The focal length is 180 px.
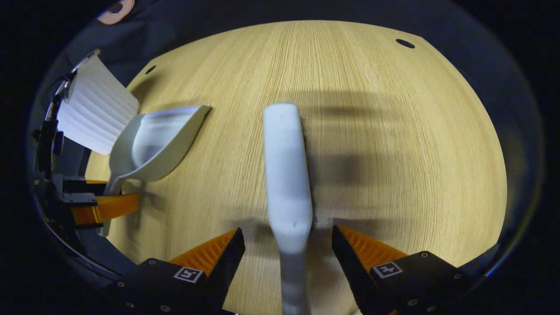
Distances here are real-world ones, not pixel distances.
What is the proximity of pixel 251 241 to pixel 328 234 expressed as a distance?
0.249ft

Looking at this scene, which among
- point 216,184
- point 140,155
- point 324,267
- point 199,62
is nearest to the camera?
point 324,267

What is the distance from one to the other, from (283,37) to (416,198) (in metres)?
0.386

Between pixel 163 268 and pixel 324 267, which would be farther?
pixel 324 267

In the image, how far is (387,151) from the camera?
0.530 feet

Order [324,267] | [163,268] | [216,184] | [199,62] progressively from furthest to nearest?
[199,62], [216,184], [324,267], [163,268]

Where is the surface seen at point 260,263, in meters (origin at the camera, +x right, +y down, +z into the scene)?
(-0.020, 0.121, 0.142)

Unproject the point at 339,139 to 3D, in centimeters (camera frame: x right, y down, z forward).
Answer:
(6.4, -2.2, 17.6)

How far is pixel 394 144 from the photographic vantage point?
0.163 meters

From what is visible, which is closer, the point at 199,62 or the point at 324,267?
the point at 324,267

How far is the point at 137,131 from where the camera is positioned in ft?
0.828

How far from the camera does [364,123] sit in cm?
17.8

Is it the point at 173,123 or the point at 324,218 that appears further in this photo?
the point at 173,123

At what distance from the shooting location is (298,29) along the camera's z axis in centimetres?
28.6

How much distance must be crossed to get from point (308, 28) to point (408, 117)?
1.031 feet

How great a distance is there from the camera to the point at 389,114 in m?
0.176

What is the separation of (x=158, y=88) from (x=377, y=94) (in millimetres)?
438

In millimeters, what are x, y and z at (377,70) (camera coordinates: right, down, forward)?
(151, -152, 204)

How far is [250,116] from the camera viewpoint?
208mm

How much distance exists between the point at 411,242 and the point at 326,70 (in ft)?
0.897

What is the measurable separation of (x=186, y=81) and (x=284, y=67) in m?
0.196

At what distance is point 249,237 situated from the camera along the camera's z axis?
15.6 cm

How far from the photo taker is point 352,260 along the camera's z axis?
8.8 centimetres
